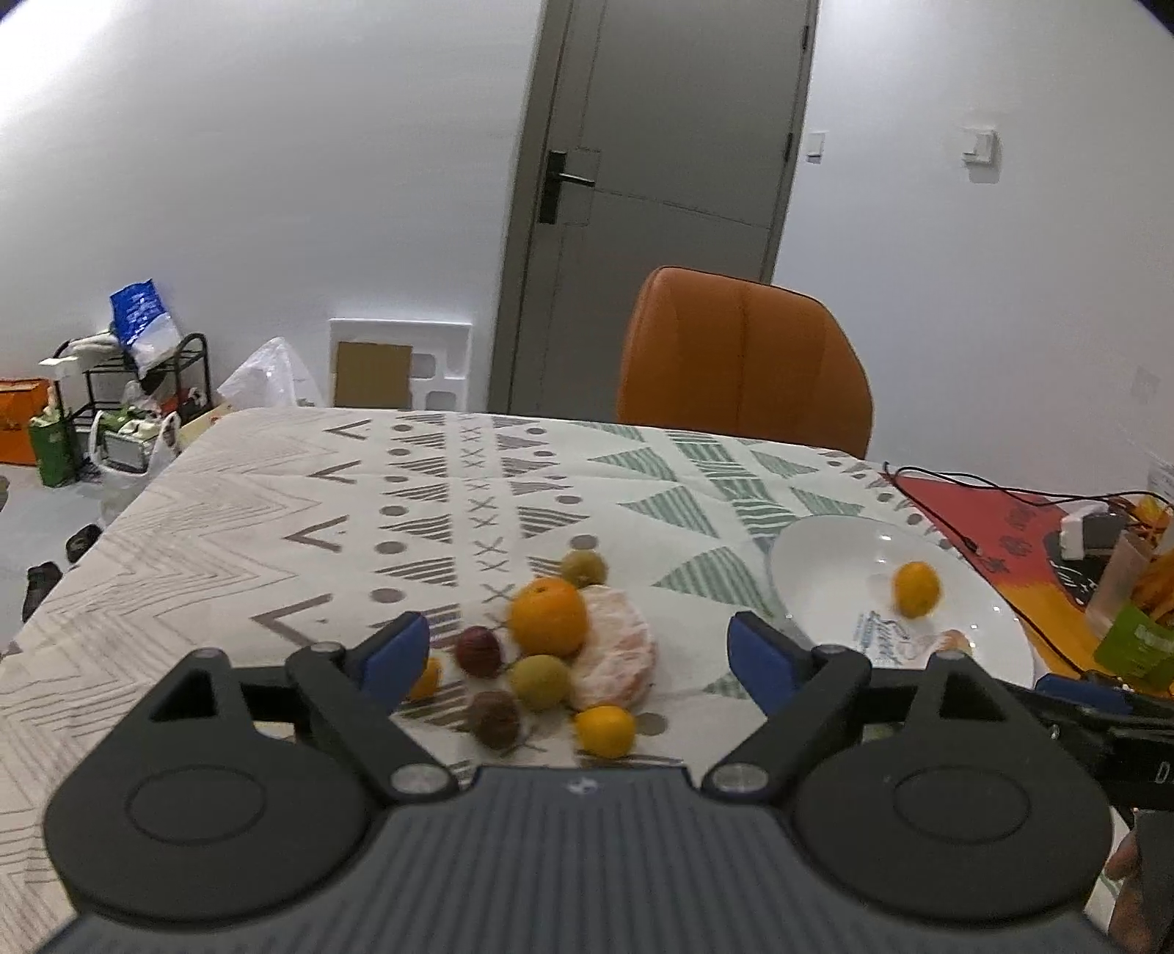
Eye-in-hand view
What width must the gripper clear to close on the dark brown fruit at (478, 650)? The dark brown fruit at (478, 650): about 2.3 cm.
From where the camera stands, is the white plate at (833, 568) or the green fruit at (540, 680) closer? The green fruit, I think.
